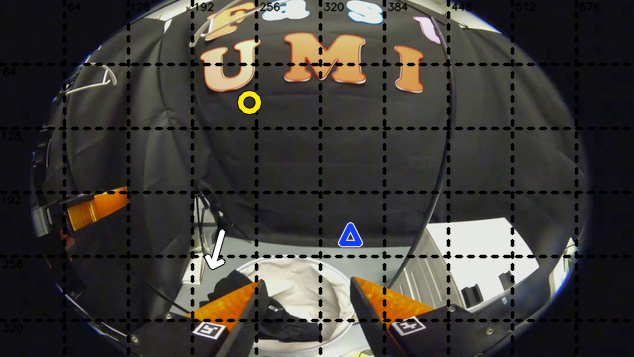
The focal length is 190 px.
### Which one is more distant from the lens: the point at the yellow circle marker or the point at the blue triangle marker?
the point at the blue triangle marker

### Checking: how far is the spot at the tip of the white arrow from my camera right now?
1.030m

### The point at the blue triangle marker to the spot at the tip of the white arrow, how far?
1.017m

